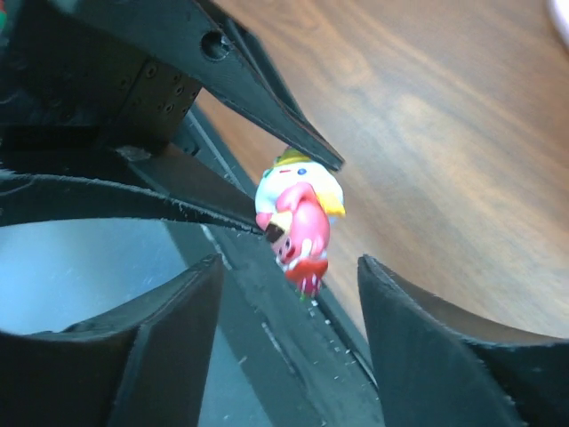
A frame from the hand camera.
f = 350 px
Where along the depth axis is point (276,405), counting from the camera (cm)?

About 36.0 cm.

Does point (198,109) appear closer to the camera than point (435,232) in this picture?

No.

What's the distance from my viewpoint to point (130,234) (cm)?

About 48.2 cm.

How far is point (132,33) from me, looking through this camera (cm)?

About 9.4 cm.

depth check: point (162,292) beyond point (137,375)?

Yes.

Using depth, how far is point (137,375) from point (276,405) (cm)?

About 33.5 cm.

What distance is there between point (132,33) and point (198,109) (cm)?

About 41.3 cm.

